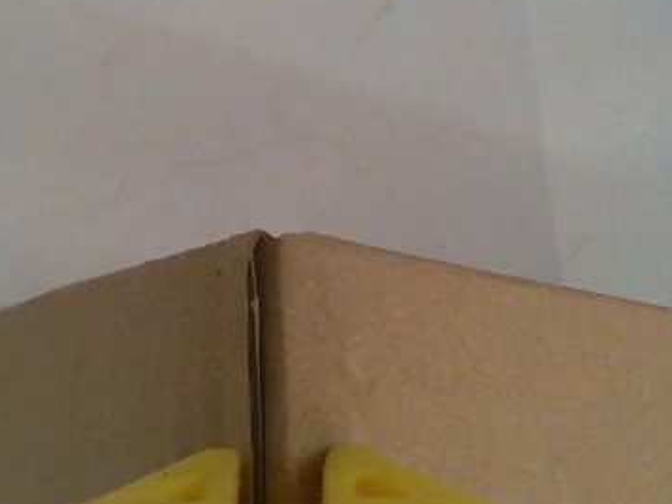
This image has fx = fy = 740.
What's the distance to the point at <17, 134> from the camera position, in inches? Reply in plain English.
The camera sees the point at <17, 134> at a depth of 8.9 inches.
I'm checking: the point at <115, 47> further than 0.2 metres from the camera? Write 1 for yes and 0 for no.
1
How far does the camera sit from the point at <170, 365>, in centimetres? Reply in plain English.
Looking through the camera, the point at <170, 365> is about 11.4 centimetres away.
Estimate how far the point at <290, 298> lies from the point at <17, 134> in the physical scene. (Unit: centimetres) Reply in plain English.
distance from the point at <17, 134> to the point at <290, 298> is roughly 16.5 centimetres
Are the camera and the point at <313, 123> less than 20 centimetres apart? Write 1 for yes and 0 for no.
0
